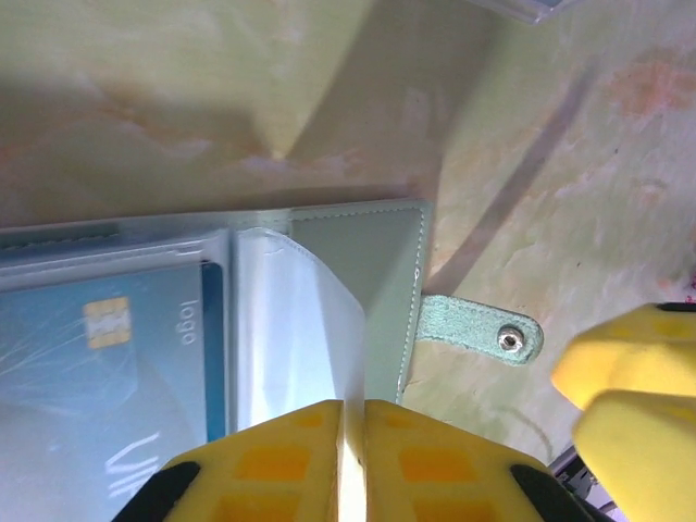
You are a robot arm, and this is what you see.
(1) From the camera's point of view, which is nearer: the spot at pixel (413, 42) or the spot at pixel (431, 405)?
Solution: It looks like the spot at pixel (413, 42) is nearer.
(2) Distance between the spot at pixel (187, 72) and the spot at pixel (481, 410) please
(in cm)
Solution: That's roughly 23.3 centimetres.
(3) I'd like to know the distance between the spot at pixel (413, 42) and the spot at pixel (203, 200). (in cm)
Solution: Straight line: 8.3 centimetres.
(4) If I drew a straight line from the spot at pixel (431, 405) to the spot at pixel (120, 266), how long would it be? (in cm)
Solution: ~16.8 centimetres
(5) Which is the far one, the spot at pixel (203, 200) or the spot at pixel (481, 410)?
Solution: Farther: the spot at pixel (481, 410)
